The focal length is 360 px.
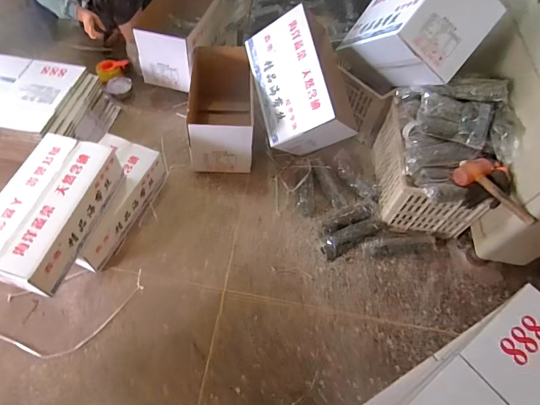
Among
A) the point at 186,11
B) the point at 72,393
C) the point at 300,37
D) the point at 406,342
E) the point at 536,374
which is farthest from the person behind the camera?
the point at 186,11

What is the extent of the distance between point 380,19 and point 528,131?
2.340ft

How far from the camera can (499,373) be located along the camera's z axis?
774 mm

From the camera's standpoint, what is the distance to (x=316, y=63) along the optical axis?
1.530m

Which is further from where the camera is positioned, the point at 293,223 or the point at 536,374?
the point at 293,223

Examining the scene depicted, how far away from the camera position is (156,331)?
1314 mm

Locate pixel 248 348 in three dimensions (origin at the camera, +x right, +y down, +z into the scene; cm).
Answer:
(-8.5, 54.8, 133.8)

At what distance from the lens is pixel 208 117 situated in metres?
2.067

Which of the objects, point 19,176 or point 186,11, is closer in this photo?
point 19,176

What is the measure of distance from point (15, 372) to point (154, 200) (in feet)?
2.747

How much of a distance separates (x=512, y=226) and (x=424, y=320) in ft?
1.573

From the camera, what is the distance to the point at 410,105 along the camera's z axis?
1611 mm

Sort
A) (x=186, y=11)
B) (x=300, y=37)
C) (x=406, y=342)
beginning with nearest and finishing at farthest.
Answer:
(x=406, y=342), (x=300, y=37), (x=186, y=11)

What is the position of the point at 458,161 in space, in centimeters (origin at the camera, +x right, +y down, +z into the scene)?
(70.8, -15.5, 142.8)

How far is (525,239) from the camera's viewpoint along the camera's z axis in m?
1.414

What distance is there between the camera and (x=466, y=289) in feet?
5.294

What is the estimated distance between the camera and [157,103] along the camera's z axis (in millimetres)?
2086

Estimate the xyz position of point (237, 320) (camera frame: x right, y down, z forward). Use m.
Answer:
(-0.128, 0.457, 1.387)

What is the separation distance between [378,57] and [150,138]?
1.168m

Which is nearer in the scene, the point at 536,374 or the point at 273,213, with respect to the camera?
the point at 536,374

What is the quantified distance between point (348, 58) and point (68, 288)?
1.767 metres

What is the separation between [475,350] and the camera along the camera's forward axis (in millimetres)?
794

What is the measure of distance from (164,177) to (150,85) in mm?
677
